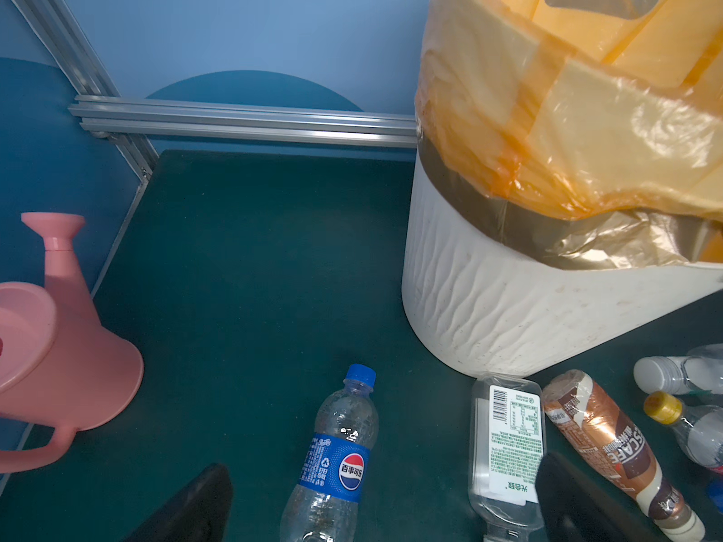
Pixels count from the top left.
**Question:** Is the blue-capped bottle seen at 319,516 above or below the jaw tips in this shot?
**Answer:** below

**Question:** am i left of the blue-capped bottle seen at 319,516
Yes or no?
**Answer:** no

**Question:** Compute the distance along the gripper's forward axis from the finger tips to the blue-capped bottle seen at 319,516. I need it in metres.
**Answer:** 0.085 metres

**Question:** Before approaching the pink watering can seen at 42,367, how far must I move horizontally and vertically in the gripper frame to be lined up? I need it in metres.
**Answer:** left: 0.252 metres, then down: 0.058 metres

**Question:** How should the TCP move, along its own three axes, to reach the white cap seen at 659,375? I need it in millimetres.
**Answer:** right: 322 millimetres, then down: 137 millimetres, then forward: 205 millimetres

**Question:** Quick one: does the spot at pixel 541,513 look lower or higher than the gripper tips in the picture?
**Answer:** lower

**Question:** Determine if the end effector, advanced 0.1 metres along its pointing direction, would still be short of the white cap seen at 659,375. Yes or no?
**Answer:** yes

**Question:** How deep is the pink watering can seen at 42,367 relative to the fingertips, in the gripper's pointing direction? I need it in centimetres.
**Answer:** 12.6 centimetres

